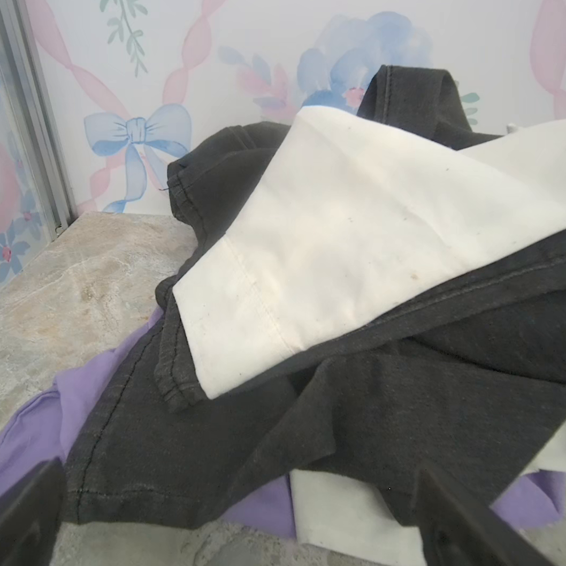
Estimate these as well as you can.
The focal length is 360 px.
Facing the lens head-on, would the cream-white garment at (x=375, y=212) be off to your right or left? left
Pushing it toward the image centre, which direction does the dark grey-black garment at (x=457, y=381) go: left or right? left
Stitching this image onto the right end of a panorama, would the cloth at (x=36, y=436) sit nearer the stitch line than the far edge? yes
